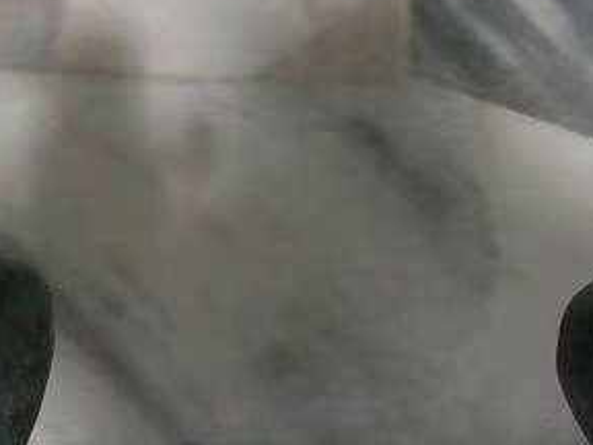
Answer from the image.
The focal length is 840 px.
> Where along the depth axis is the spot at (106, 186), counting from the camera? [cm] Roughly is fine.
66 centimetres
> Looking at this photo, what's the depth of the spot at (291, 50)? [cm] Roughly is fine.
70 centimetres
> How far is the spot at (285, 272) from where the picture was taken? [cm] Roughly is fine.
66 centimetres
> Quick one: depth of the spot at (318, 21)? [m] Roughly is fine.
0.71 metres
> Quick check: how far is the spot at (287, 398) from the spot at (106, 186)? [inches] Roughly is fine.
9 inches
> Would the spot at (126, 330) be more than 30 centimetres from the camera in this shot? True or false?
True
